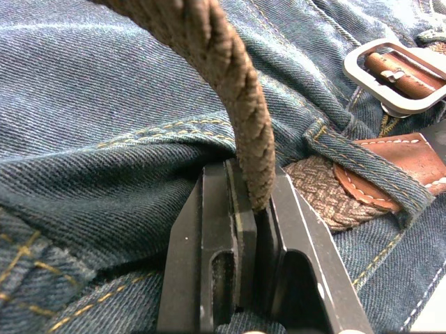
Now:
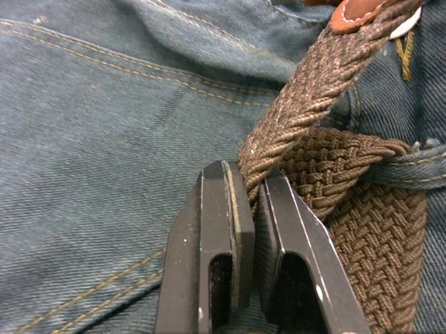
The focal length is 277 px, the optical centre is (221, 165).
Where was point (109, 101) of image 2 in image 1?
[109, 13]
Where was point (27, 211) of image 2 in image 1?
out of view
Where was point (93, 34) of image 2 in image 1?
out of view
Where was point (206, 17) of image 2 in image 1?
out of view
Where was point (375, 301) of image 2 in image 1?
hidden
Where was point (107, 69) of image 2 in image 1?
out of view
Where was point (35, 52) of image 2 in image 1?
out of view
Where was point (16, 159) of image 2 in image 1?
out of view
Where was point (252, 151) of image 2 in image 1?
moved
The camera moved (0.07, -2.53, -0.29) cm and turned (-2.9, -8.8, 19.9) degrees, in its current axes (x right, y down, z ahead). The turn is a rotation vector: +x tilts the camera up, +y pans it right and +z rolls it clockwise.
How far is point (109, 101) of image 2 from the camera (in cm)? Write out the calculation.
In image 1: (109, 13)
Lens distortion: small
Corrected for the turn = (109, 13) rotated by (2.9, 8.8, -19.9) degrees = (108, 43)
Shift in y = 43 − 101 = -58 px
Pixels from centre = 43 − 165 = -122 px
Depth = (focal length × move down − pixels from centre × move ahead) ÷ shift = (277 × (-2.53) − (-122) × (-0.29)) ÷ (-58) = (-700.81 − 35.38) ÷ (-58) = -736.19 ÷ (-58) = 12.7 cm
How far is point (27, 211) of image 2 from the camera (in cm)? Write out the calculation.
In image 1: out of view, so can't triangulate
Estimated depth ≈ 10.2 cm
